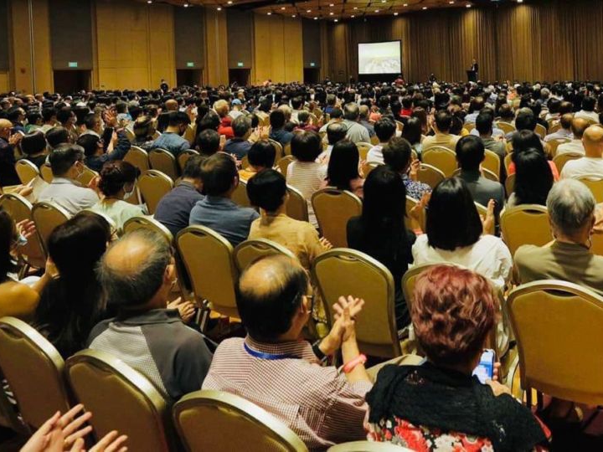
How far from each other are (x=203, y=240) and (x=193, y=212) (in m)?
0.66

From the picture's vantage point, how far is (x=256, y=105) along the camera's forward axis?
14979 mm

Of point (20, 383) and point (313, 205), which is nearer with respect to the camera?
point (20, 383)

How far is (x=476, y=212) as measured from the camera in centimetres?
325

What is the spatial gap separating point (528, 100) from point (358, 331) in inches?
399

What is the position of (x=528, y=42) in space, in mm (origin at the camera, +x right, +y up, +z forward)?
(9828, 7947, 28893)

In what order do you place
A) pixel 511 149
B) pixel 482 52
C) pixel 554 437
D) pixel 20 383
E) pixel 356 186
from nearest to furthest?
pixel 20 383
pixel 554 437
pixel 356 186
pixel 511 149
pixel 482 52

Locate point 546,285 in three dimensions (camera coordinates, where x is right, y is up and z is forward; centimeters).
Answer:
(97, -24, 263)

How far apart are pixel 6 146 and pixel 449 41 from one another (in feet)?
91.0

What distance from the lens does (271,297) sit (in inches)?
81.6

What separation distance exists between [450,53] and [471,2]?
11.6ft

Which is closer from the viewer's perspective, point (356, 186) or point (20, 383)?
point (20, 383)

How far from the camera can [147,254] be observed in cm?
248

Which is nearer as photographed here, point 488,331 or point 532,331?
point 488,331

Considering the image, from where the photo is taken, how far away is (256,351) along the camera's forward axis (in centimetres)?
206

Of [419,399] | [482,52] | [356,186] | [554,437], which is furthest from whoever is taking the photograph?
[482,52]

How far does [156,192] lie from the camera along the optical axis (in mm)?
6044

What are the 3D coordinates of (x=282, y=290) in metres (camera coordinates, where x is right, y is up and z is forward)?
(-0.06, -0.20, 2.10)

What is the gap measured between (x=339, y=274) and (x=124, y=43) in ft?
78.8

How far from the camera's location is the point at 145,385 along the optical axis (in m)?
1.95

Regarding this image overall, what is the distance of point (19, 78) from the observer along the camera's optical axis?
21.8 m

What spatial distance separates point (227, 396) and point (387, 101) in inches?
461

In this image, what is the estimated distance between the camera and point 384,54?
34397mm
